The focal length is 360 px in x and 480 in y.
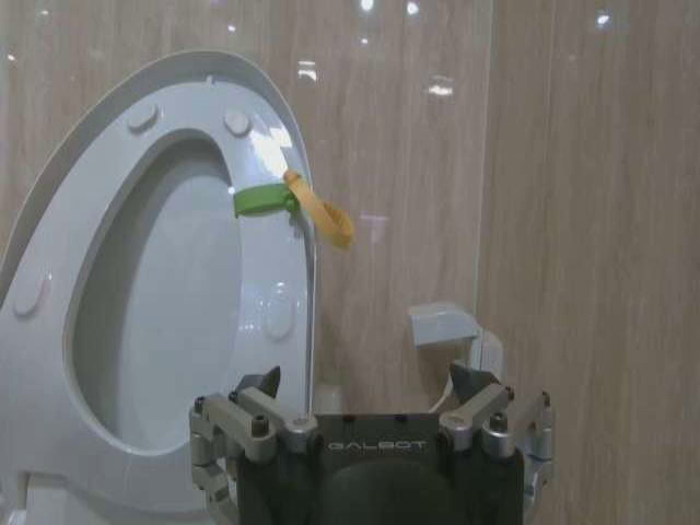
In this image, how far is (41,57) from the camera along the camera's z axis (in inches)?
29.46

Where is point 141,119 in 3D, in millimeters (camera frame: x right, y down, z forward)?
(-279, -148, 462)

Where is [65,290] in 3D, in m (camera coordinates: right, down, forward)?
(-0.337, 0.018, 0.409)

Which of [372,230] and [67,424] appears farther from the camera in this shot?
[372,230]

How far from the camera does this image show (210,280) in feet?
1.500

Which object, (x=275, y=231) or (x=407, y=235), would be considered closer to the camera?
(x=275, y=231)

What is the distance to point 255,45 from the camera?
0.735 metres

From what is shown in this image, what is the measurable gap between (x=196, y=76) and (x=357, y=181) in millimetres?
317

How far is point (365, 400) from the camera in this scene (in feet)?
2.257

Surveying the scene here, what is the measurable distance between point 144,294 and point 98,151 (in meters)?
0.158

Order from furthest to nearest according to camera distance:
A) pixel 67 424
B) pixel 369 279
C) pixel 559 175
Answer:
pixel 369 279
pixel 559 175
pixel 67 424

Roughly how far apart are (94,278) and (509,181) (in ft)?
2.163

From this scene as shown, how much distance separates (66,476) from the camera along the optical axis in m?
0.401

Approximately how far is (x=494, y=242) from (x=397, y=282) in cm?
19.5

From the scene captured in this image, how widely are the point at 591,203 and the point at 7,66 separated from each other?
1.118 metres

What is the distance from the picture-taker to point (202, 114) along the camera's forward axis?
0.467 m

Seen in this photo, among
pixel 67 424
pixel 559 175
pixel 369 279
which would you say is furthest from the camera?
pixel 369 279

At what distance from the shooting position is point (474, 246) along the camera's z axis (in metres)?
0.692

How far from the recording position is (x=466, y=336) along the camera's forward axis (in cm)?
56.5

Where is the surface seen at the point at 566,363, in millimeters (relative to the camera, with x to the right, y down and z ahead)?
(282, 93, 464)

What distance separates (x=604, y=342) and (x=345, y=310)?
0.421 metres

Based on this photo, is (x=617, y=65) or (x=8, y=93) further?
(x=8, y=93)

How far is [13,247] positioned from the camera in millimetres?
442
